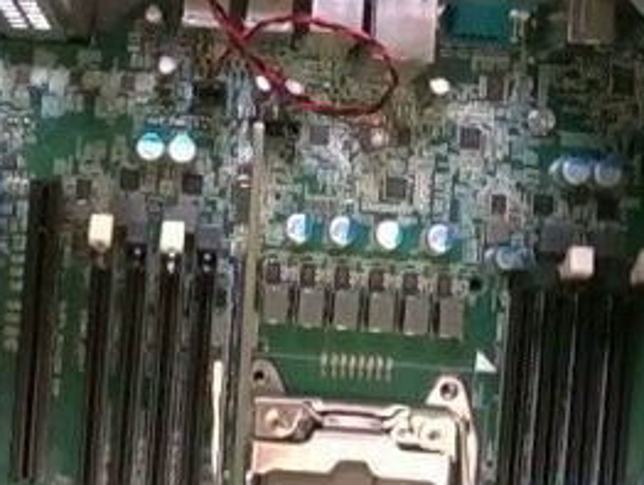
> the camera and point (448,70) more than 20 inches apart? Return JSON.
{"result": false}
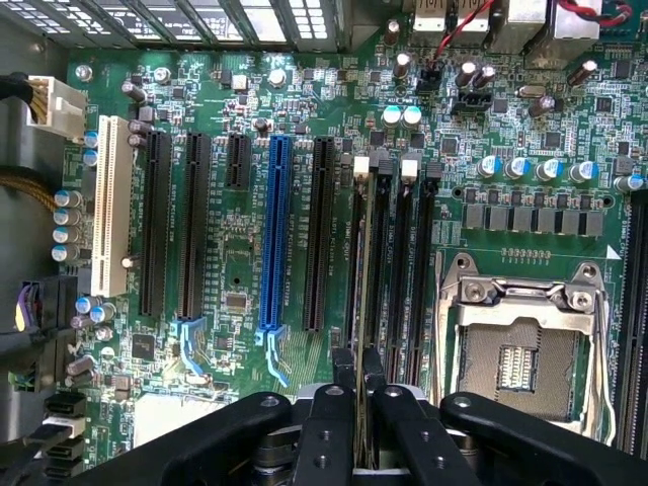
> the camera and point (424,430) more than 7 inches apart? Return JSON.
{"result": false}
